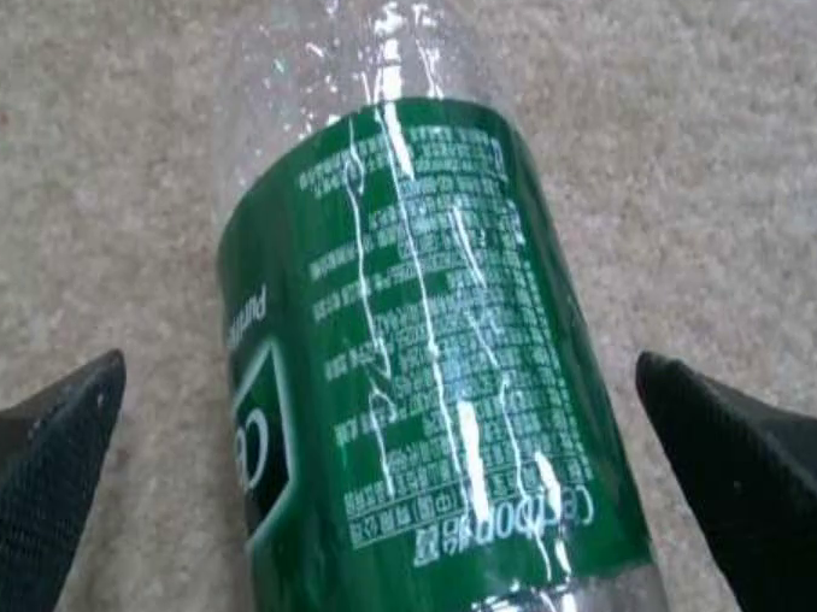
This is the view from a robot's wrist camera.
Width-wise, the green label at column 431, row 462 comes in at 7 cm.
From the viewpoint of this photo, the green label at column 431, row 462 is 9 cm away.
